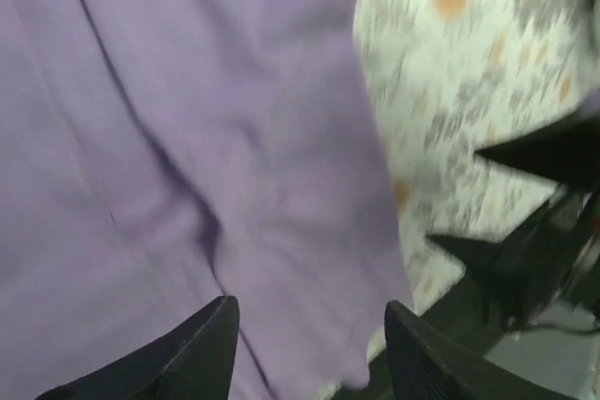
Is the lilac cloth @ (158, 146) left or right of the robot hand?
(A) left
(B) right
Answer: (A) left
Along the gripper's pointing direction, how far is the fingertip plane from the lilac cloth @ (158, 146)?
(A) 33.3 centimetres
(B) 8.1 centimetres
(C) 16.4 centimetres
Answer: (B) 8.1 centimetres
